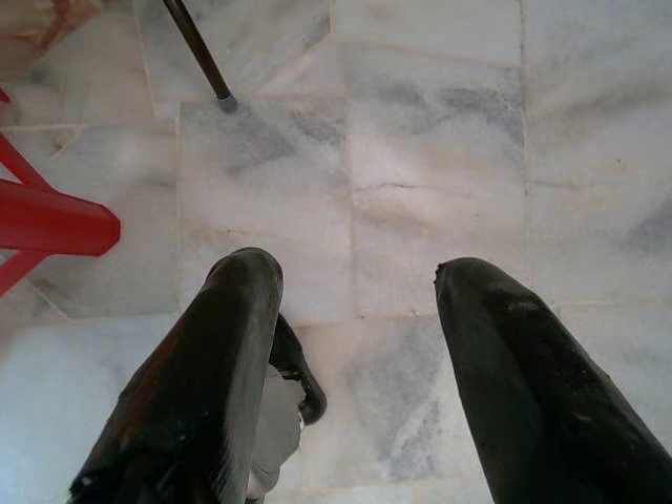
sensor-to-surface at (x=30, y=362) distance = 65.4 cm
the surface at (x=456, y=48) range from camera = 68.3 cm
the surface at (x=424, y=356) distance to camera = 65.6 cm
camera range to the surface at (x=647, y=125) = 68.3 cm
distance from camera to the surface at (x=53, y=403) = 65.2 cm
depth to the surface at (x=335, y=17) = 68.2 cm
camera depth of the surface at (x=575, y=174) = 67.8 cm
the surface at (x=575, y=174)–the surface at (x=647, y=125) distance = 14.5 cm
